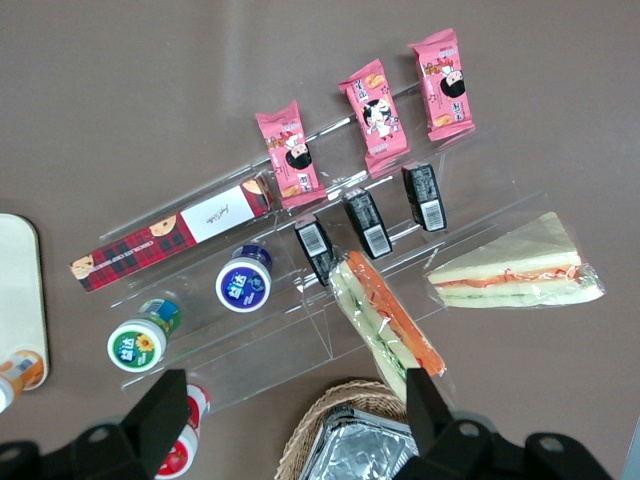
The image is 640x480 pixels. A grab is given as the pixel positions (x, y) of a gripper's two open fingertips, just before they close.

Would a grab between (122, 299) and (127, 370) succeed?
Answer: Yes

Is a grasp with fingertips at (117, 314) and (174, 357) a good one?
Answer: Yes

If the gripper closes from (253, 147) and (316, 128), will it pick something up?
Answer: Yes

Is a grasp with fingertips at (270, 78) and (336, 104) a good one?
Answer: No

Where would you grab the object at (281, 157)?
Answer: [[253, 129], [318, 154]]

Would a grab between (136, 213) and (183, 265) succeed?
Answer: Yes

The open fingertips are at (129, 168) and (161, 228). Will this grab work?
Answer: No

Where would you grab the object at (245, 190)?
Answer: [[164, 208], [190, 254]]

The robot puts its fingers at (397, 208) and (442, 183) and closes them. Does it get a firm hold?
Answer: Yes

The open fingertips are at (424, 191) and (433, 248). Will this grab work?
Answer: No

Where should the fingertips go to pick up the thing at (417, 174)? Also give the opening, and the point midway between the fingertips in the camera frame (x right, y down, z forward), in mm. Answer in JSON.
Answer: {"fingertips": [[392, 205], [449, 189]], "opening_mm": 69, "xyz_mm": [112, -50, 445]}

